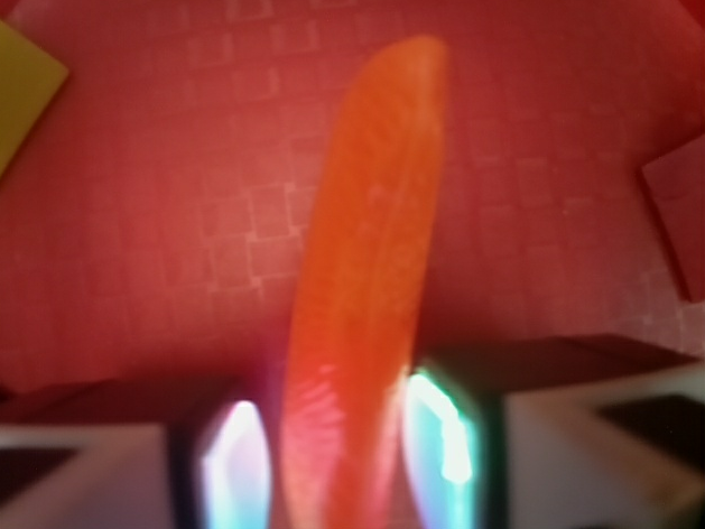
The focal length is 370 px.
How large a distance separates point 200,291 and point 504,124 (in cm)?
6.7

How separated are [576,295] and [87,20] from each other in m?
0.113

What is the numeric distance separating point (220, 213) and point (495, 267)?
54 millimetres

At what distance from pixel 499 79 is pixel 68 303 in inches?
3.74

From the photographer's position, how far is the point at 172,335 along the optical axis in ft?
0.224

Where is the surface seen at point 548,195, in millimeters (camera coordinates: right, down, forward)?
(38, -13, 72)

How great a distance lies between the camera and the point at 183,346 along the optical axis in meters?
0.069

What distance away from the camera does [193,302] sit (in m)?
0.069

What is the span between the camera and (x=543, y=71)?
0.072 meters

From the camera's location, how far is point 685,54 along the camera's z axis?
0.242 ft

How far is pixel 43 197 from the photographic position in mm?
67

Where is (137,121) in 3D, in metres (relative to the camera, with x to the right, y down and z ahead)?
(-0.041, -0.028, 0.068)

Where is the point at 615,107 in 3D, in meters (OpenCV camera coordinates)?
(0.054, -0.032, 0.073)

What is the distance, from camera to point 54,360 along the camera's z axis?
0.067m

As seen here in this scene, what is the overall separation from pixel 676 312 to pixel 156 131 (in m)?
0.111

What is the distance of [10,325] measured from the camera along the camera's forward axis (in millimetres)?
66

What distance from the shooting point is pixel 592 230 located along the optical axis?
73mm

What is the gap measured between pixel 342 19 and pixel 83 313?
0.076 meters
